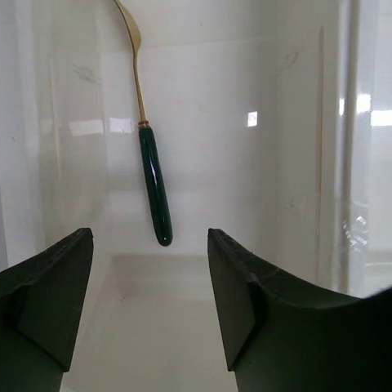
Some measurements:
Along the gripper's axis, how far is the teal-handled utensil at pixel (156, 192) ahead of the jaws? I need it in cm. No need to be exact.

6

